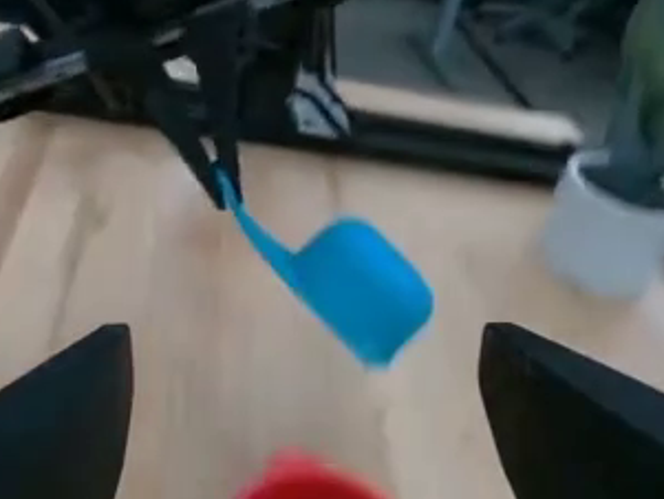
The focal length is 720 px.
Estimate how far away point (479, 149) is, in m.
0.674
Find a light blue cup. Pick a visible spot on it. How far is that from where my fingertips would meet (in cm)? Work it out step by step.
Where the fingertips would meet: pixel (303, 350), depth: about 10.9 cm
Light blue cup: pixel (347, 272), depth: about 32.8 cm
Ahead = object depth - fingertip depth = 32.8 - 10.9 = 21.9 cm
Right of the fingertips: about 4.1 cm
Down from the fingertips: about 0.2 cm
Straight-line distance = sqrt(ahead^2 + right^2 + down^2) = sqrt(21.9^2 + 4.1^2 + 0.2^2) = 22.3 cm
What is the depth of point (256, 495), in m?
0.280
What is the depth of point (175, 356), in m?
0.411
